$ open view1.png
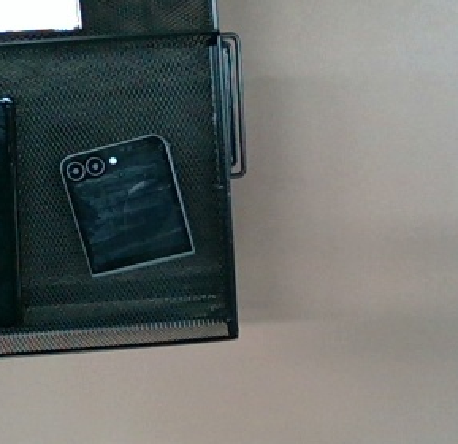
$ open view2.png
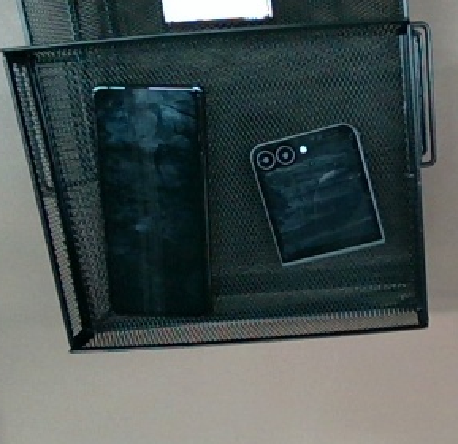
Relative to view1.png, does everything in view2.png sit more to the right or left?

right

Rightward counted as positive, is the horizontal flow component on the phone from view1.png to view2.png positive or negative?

positive

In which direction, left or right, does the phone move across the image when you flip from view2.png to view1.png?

left

